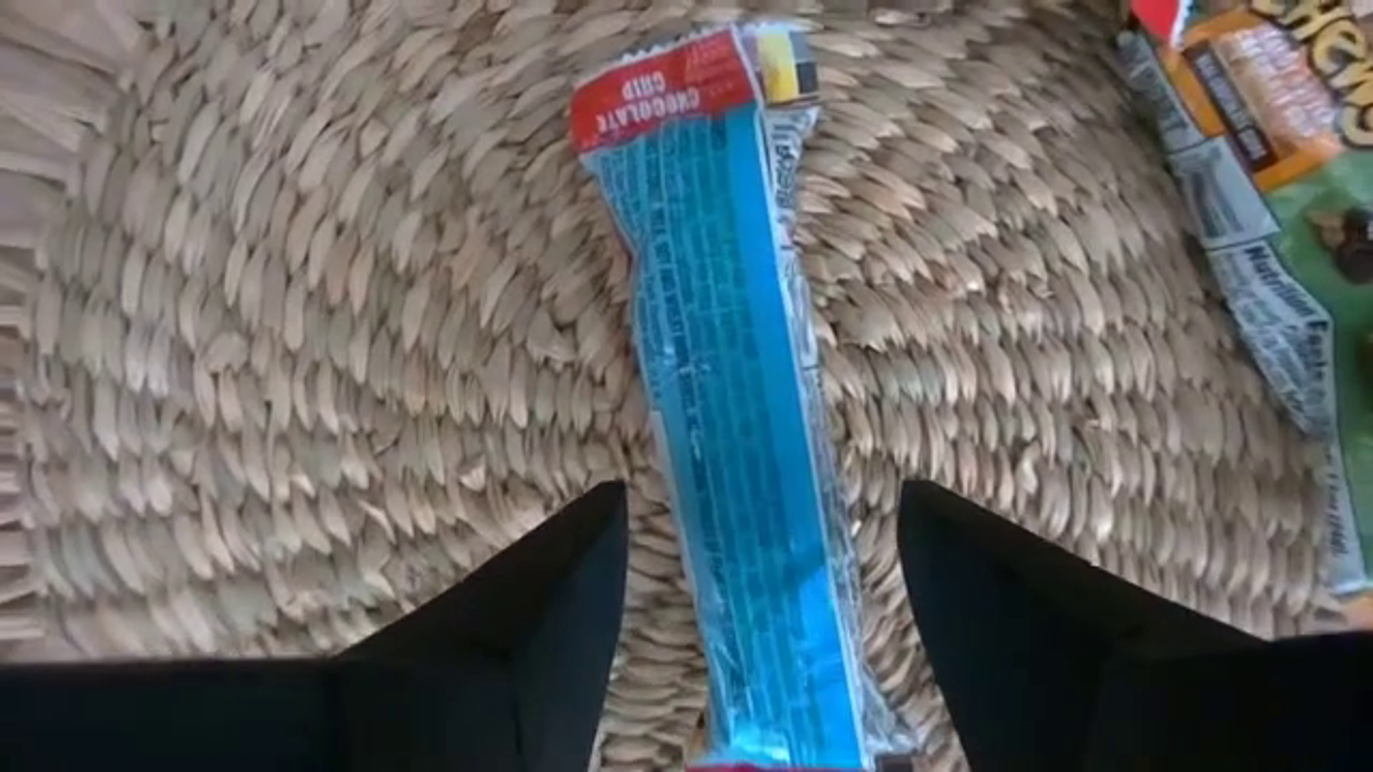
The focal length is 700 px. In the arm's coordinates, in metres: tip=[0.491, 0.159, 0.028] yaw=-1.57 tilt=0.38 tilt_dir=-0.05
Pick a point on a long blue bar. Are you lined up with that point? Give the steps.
Long blue bar: at (730, 387)
Where the gripper would land: (769, 504)
Gap right in the picture ≈ -0.006 m
Gap up in the picture ≈ 0.018 m
Picture right, in the arm's axes = (cos(yaw), sin(yaw)) = (cos(-1.57), sin(-1.57)) = (0.001, -1.000)
Picture up, in the arm's axes = (-sin(yaw), cos(yaw)) = (1.000, 0.001)
Move = gap right * picture right + gap up * picture up = -0.006 * (0.001, -1.000) + 0.018 * (1.000, 0.001) = (0.018, 0.006) m
New position = tip + move = (0.491, 0.159) + (0.018, 0.006) = (0.509, 0.165) m
Distance to move = sqrt(0.018^2 + 0.006^2) = 0.019 m
Lined up (within 0.02 m)? 0.019 < 0.02, so yes
